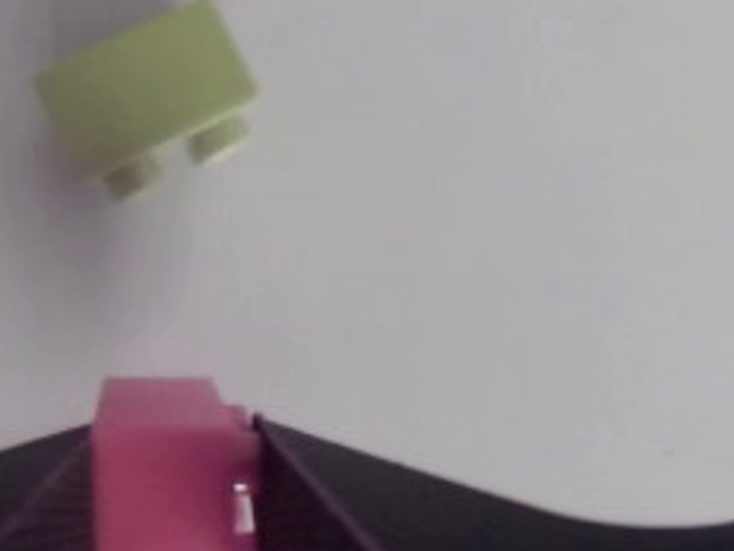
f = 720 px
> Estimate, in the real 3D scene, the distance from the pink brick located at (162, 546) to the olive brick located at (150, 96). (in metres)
0.067
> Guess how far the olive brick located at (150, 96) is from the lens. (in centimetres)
10.4
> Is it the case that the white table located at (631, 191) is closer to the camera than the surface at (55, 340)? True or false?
false
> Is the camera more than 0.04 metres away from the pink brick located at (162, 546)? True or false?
true
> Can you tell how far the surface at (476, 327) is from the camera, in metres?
0.156
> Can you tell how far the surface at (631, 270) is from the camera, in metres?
0.168
